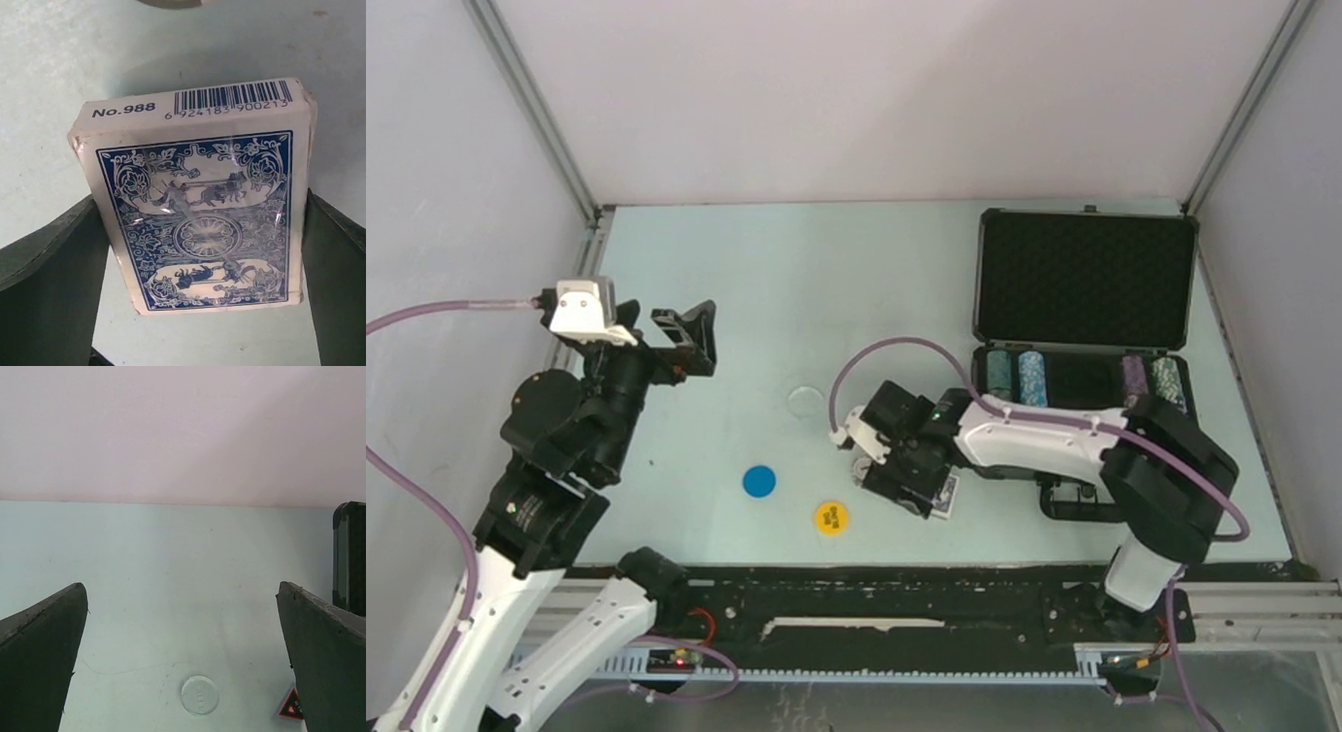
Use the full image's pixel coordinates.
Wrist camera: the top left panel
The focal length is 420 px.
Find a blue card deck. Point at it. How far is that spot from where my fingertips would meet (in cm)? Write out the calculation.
Where the fingertips would meet: at (204, 200), depth ≈ 14.9 cm
Blue card deck: at (197, 212), depth ≈ 12.5 cm
Forward = object depth − fingertip depth = 12.5 − 14.9 = -2.4 cm
Right of the fingertips ≈ -0.2 cm
Down from the fingertips ≈ 0.1 cm
Total distance = √(forward² + right² + down²) = √((-2.4)² + (-0.2)² + 0.1²) = 2.4 cm
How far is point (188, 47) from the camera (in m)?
0.130
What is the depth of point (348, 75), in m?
0.138
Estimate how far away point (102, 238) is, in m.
0.128
